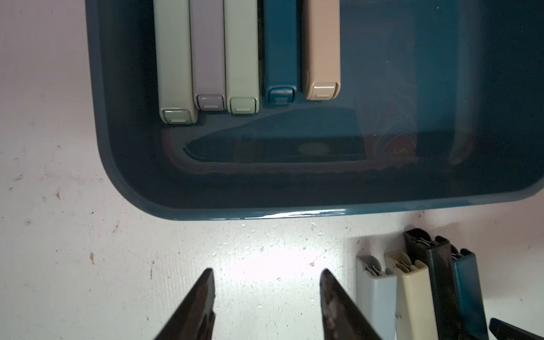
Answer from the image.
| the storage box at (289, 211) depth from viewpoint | 15 cm |
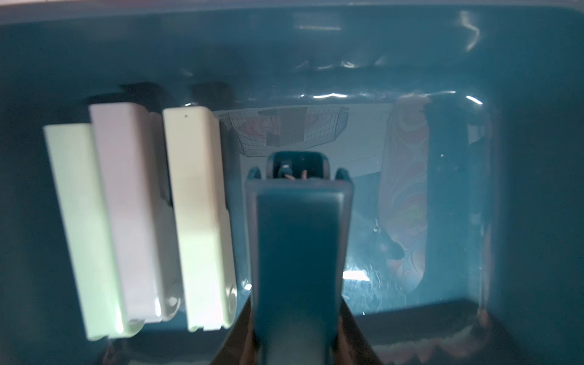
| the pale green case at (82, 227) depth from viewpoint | 14 cm |
